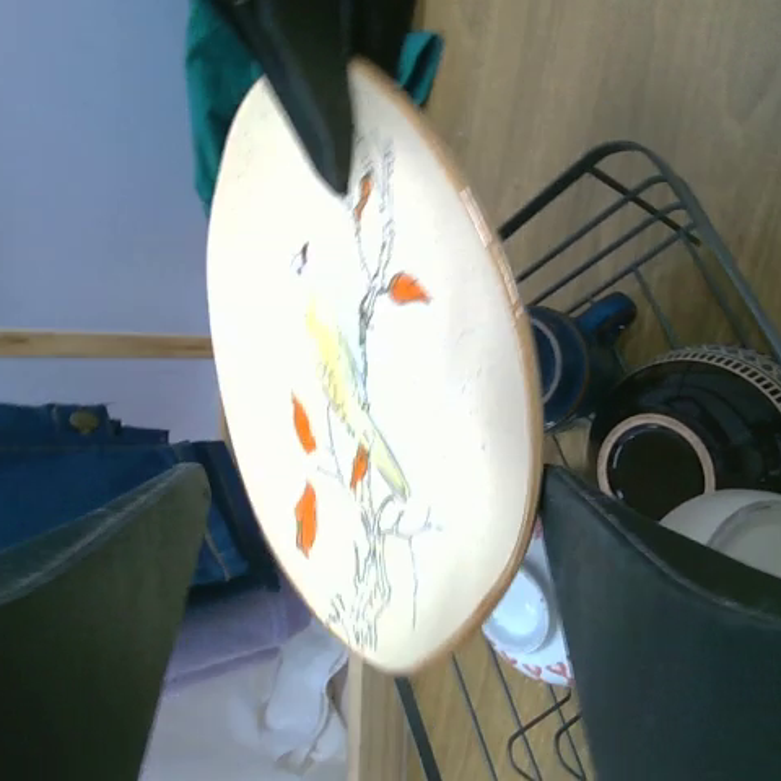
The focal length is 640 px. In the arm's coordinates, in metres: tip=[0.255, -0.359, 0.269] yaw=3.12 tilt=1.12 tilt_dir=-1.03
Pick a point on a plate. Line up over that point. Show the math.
Plate: pixel (362, 373)
Where the gripper would land: (464, 467)
Gap right in the picture ≈ -0.056 m
Gap up in the picture ≈ 0.027 m
Picture right, in the arm's axes = (cos(yaw), sin(yaw)) = (cos(3.12), sin(3.12)) = (-1.000, 0.022)
Picture up, in the arm's axes = (-sin(yaw), cos(yaw)) = (-0.022, -1.000)
Move = gap right × picture right + gap up × picture up = -0.056 × (-1.000, 0.022) + 0.027 × (-0.022, -1.000) = (0.055, -0.028) m
Target = tip + move = (0.255, -0.359) + (0.055, -0.028) = (0.310, -0.387) m
Distance to move = √(0.055² + (-0.028)²) = 0.062 m
Lined up before the move (within 0.02 m)? 0.062 ≥ 0.02, so no
